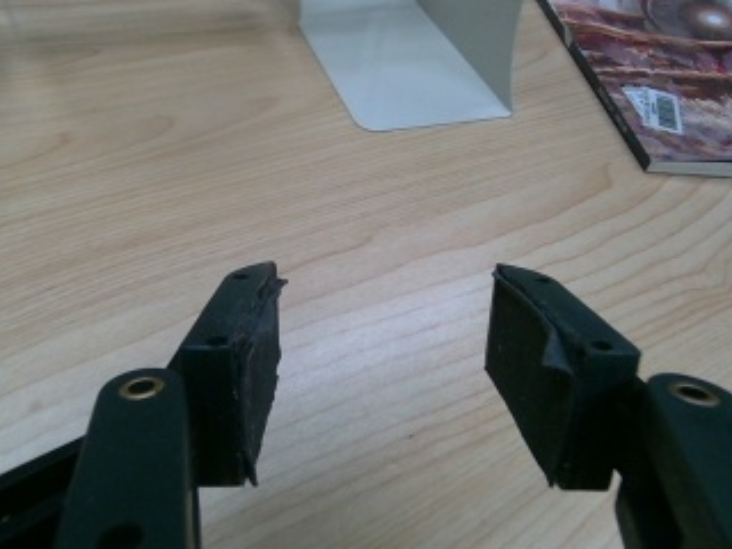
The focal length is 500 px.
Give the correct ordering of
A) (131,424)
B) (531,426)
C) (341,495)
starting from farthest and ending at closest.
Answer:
(341,495)
(531,426)
(131,424)

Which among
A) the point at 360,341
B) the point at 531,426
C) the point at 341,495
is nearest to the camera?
the point at 531,426

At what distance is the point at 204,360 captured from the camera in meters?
0.070

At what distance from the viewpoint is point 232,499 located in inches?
5.00

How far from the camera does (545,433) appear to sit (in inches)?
3.20

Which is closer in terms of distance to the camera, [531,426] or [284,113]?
[531,426]

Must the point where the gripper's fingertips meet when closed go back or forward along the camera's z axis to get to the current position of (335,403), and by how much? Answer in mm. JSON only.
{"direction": "forward", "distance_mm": 35}

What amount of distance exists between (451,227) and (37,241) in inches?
6.00

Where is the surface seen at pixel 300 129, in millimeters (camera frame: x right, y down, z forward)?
(-30, -66, 225)

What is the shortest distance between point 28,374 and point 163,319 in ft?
0.131

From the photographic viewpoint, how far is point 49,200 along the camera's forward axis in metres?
0.174

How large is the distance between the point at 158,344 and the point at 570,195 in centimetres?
18.4

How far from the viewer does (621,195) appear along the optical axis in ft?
0.774

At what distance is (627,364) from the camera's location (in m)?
0.072

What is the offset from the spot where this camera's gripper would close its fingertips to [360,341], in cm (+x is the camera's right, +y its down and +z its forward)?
(-0.5, 1.4, 4.9)

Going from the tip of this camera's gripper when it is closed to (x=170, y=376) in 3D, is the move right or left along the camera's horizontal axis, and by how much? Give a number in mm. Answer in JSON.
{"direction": "left", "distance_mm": 30}

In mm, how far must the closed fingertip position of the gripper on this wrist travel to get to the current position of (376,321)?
56

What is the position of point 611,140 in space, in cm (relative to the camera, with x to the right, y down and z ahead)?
(12.7, -6.9, 26.4)

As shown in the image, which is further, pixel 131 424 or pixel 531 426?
pixel 531 426

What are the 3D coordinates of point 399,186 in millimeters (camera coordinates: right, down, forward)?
(14, -37, 213)

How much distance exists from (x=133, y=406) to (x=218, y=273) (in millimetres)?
110

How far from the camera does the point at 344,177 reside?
21.0cm

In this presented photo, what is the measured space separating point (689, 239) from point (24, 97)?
29.7 cm

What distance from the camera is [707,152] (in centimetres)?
25.3

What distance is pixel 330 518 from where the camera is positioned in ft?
0.424

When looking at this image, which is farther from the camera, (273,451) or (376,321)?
(376,321)

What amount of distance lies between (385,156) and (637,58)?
0.628 feet
